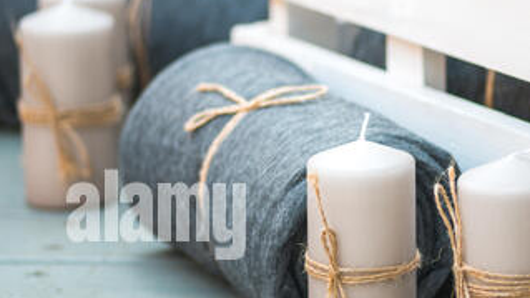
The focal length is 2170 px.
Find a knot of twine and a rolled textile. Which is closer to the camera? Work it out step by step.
Knot of twine: at (65, 120), depth ≈ 170.5 cm
Rolled textile: at (266, 168), depth ≈ 135.7 cm
Comparison: 135.7 < 170.5
Answer: rolled textile
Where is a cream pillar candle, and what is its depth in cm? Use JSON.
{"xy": [364, 242], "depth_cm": 127.0}
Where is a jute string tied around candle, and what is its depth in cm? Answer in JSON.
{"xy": [341, 272], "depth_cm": 127.2}
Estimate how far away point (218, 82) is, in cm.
149.8
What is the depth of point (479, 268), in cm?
124.4
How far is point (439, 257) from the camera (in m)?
1.360
